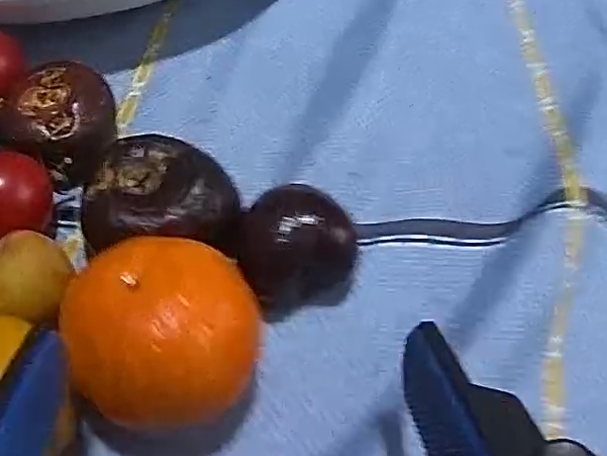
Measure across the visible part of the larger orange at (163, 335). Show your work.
True span: about 4.4 cm
Edges: (139, 236), (185, 424)
Span in the image = sqrt((185 - 139)^2 + (424 - 236)^2) = 194 px
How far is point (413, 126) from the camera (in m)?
0.206
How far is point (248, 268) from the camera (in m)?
0.164
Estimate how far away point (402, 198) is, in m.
0.190
